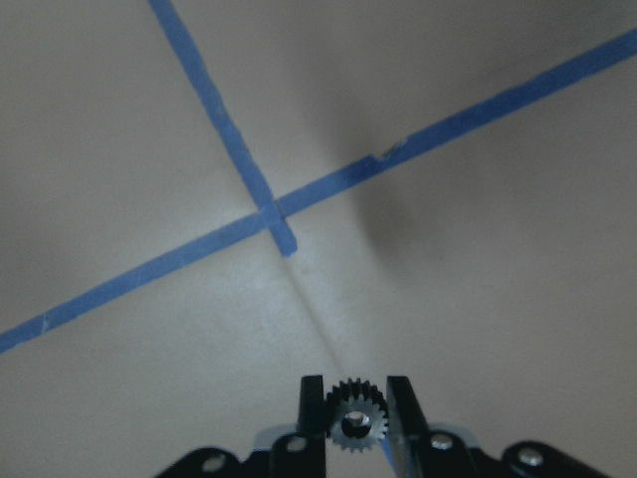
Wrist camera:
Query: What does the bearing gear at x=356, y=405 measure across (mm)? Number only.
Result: 17
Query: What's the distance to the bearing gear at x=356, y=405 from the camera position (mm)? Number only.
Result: 138
